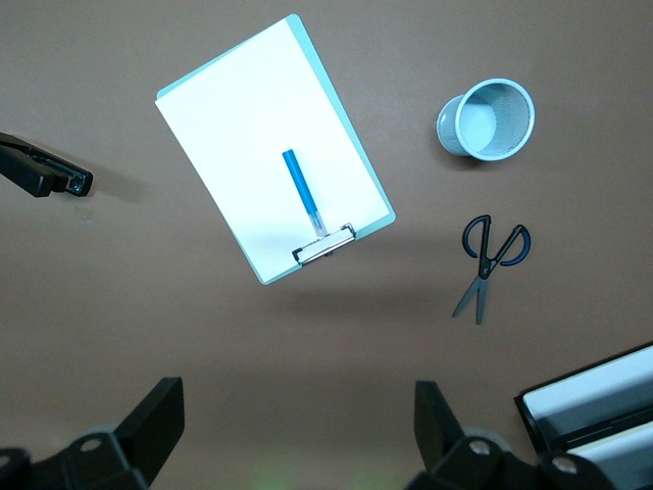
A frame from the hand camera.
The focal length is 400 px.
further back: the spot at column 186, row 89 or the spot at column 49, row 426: the spot at column 49, row 426
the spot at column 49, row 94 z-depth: 21.5 in
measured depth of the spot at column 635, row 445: 19.4 in
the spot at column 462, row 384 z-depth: 24.3 in
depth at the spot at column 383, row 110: 21.2 in
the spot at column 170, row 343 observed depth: 24.4 in
